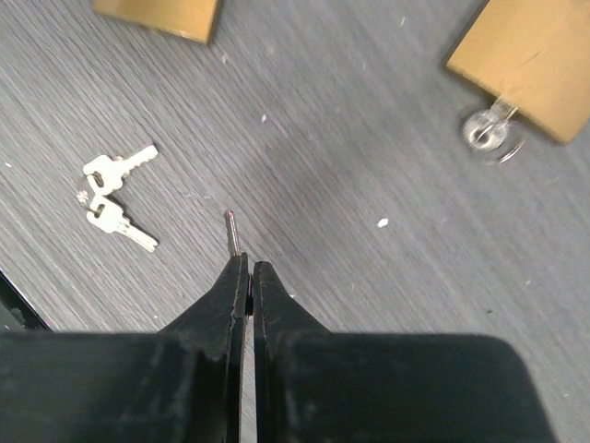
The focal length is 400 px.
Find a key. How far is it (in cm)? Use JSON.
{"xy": [105, 216], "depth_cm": 21.3}
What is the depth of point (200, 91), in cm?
19.9
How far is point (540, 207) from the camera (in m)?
0.197
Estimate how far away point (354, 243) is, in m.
0.209
